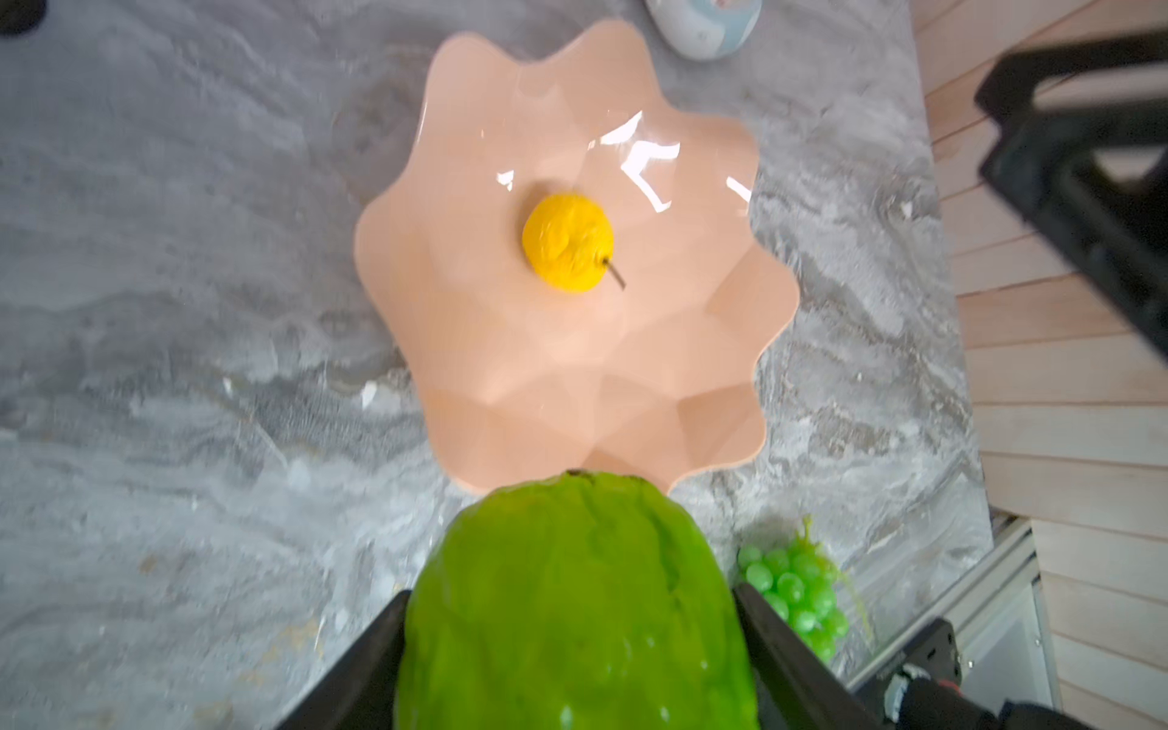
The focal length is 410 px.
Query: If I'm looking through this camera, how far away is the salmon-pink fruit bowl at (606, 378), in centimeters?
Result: Roughly 27.1 centimeters.
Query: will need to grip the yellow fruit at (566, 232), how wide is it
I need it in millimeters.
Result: About 52 millimeters.
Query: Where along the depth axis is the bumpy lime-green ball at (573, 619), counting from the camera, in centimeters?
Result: Roughly 6.7 centimeters from the viewpoint.
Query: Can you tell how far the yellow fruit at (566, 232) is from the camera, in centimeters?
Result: Looks like 22.1 centimeters.
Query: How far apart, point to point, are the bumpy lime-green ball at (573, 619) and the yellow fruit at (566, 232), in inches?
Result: It comes to 7.5 inches.
